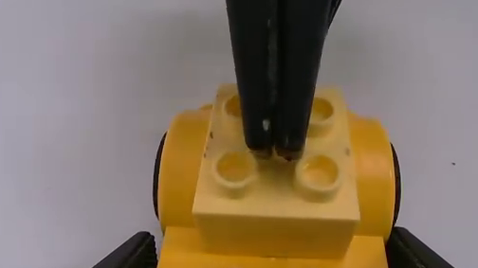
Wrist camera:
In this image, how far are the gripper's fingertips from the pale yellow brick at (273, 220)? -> 1.0 inches.
